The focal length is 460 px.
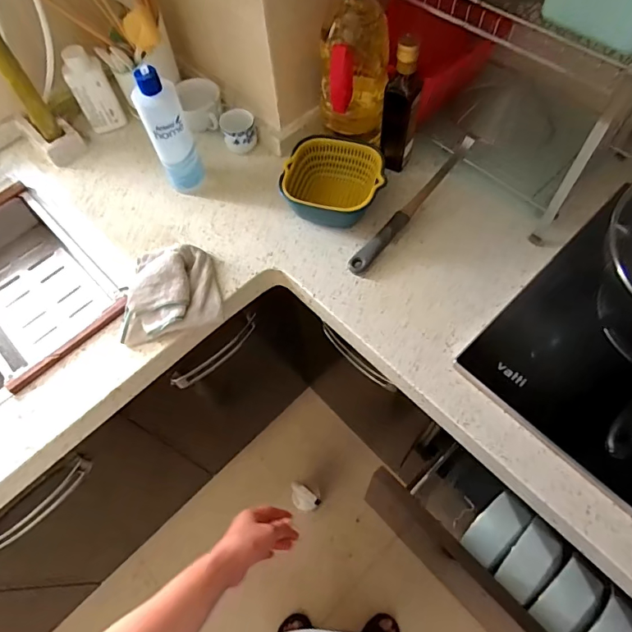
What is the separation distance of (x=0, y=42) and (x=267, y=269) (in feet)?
1.790

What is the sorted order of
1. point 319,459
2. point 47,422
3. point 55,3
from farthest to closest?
point 319,459, point 55,3, point 47,422

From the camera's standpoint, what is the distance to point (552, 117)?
75.5 cm

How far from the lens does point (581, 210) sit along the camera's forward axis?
0.759 metres

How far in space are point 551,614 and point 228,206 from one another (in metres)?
0.788

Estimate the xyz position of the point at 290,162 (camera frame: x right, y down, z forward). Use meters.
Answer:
(-0.040, -0.244, 0.734)

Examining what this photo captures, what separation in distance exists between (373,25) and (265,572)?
128.5 centimetres

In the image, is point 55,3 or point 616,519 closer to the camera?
point 616,519

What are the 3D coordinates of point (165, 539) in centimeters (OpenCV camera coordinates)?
(-39.7, 58.9, 121.1)

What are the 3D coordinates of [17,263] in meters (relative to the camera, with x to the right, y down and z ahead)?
(-0.549, -0.097, 0.846)

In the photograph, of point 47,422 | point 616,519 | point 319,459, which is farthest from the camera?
point 319,459

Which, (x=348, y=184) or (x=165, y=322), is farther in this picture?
(x=348, y=184)

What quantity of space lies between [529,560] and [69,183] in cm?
97.9

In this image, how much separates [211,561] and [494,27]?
0.917 m

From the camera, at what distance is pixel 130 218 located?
78.5cm

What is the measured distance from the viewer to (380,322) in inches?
26.43

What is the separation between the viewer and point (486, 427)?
1.961 ft

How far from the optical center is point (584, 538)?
1.733ft

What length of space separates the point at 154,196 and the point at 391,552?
1078 millimetres

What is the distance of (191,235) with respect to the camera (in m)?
0.764

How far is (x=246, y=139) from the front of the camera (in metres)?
0.808

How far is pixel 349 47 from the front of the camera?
639mm

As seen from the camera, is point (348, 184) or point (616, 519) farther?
point (348, 184)
